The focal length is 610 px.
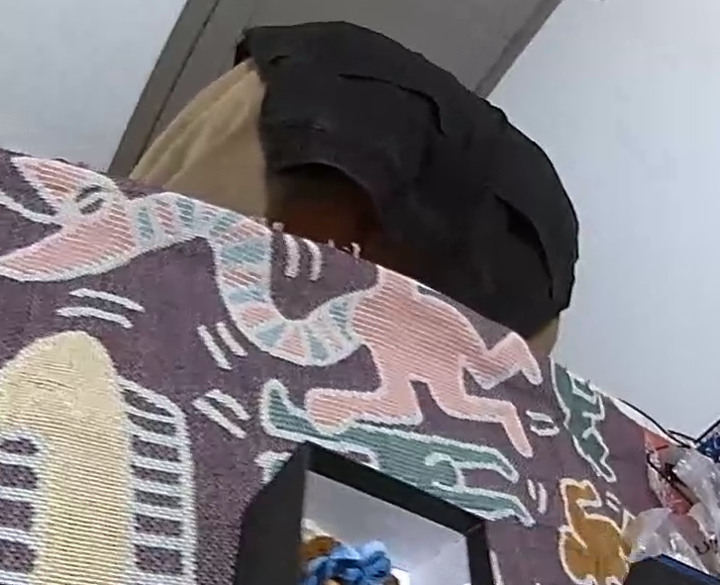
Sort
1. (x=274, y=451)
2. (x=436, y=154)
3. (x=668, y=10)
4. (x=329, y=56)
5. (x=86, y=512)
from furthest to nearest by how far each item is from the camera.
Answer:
(x=668, y=10), (x=436, y=154), (x=329, y=56), (x=274, y=451), (x=86, y=512)

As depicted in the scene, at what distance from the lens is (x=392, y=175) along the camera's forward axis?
2.097 feet

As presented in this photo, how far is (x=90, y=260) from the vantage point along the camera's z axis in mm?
337

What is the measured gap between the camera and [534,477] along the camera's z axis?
0.460 metres

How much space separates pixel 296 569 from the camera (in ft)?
0.639

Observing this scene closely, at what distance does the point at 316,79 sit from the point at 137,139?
1.165 m

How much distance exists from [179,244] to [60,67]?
133.0 cm

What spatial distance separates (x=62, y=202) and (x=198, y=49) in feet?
4.287

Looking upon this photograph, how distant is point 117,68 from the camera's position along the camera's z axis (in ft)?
4.776

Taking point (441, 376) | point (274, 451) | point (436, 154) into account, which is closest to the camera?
point (274, 451)

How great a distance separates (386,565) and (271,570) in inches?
2.52

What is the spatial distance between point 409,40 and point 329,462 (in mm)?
1603

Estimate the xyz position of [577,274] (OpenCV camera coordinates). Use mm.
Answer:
(506, -59, 1360)

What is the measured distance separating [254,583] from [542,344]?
0.608 m

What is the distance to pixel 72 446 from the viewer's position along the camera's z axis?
0.237 metres

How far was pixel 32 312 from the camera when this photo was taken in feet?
0.928

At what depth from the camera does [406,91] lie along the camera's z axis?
25.50 inches

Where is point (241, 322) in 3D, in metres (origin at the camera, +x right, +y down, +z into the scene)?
(-0.075, 0.018, 0.381)

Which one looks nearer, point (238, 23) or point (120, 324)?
point (120, 324)

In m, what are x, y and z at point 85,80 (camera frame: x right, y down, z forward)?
(-0.686, -0.598, 1.444)

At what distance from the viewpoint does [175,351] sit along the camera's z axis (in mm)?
325

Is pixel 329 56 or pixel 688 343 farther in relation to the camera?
pixel 688 343

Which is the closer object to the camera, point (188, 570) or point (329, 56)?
point (188, 570)
